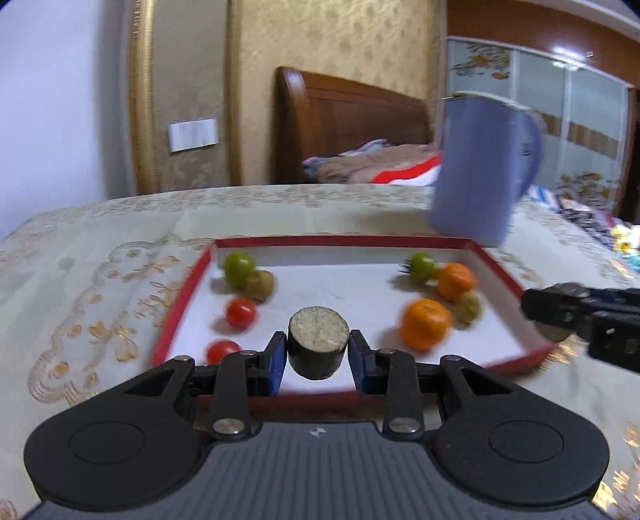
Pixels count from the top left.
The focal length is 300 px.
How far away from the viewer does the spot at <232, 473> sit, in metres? It's about 0.045 m away.
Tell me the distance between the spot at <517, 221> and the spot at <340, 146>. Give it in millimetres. Just about 998 mm.
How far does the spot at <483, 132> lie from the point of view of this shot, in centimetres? The spot at <483, 132> sits about 35.0 cm away.
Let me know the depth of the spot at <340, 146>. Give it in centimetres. Around 134.4 cm.
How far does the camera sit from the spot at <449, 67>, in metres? Roughly 2.733 m from the viewpoint.
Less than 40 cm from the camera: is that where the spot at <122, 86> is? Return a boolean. false
